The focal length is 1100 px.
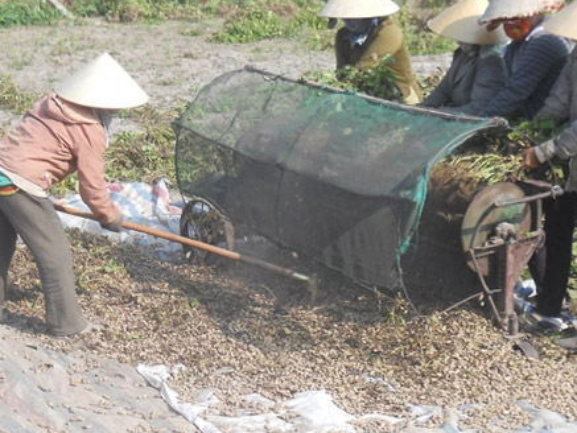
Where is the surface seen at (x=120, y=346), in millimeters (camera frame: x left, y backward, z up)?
(876, -5773, -680)

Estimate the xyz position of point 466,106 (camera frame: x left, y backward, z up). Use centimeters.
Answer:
(-107, -654, 66)

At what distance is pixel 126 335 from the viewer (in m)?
5.88

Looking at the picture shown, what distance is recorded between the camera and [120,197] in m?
8.22

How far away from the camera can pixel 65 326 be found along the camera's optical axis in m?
5.85

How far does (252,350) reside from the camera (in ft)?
18.8

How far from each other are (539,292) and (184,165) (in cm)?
252

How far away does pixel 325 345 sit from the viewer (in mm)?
5717

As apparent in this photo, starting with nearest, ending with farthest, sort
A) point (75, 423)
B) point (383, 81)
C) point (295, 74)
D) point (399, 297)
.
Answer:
point (75, 423) → point (399, 297) → point (383, 81) → point (295, 74)

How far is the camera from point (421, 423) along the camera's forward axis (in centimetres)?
494

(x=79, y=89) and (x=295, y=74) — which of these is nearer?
(x=79, y=89)

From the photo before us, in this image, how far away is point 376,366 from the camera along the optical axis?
5.47 meters

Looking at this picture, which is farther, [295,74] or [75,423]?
[295,74]

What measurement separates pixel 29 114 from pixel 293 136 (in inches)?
59.6

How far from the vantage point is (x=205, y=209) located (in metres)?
7.57

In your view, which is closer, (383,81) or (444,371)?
(444,371)

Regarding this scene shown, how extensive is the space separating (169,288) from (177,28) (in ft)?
36.5

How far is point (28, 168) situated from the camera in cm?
561

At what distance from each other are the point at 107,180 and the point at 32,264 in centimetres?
205

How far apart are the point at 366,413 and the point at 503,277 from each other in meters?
1.16

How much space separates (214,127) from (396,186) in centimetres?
199

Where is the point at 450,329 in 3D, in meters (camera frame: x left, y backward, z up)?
(-0.83, -5.62, -0.58)

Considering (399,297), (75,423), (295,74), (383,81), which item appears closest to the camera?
(75,423)
